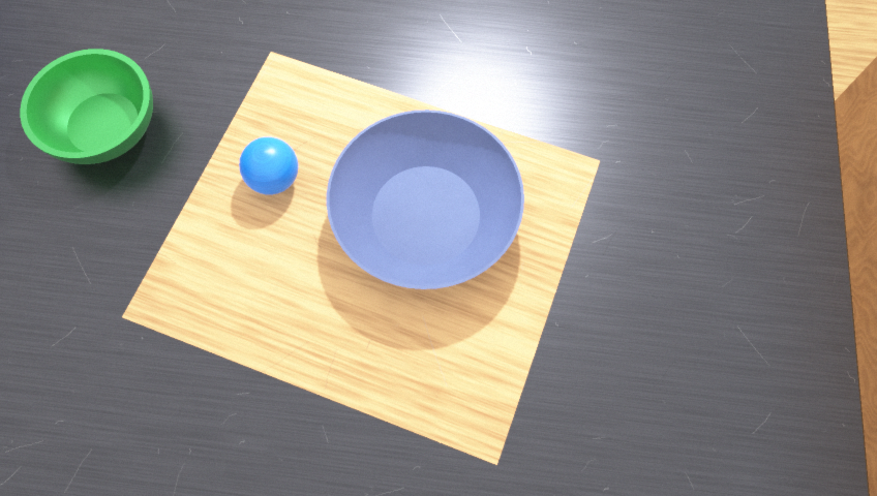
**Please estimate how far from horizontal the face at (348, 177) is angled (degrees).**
Roughly 53 degrees

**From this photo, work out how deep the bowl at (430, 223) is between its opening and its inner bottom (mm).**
Roughly 32 millimeters

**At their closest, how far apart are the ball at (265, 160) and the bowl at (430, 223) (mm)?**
Roughly 29 millimeters

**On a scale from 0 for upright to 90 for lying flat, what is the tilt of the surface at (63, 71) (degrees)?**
Roughly 12 degrees

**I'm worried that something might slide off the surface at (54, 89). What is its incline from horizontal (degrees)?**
Roughly 66 degrees

